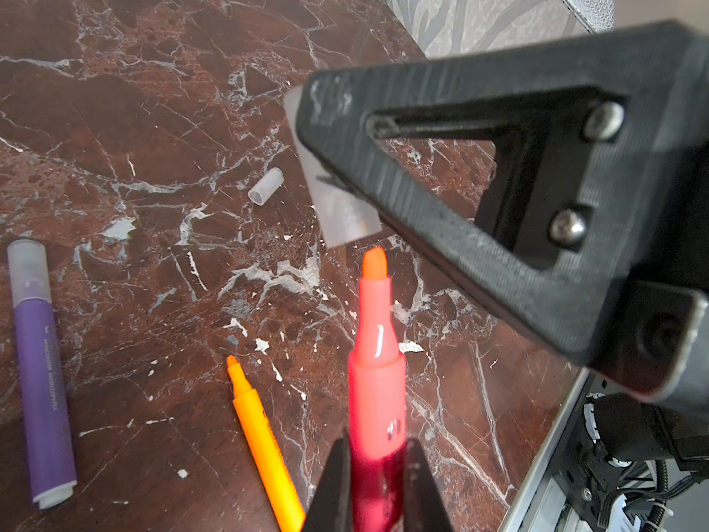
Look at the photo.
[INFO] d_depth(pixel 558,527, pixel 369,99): 8.5 inches
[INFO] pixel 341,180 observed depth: 3.0 inches
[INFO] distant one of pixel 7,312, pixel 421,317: pixel 421,317
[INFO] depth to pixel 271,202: 12.3 inches
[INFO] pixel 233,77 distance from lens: 14.4 inches
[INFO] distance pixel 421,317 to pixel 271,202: 6.9 inches
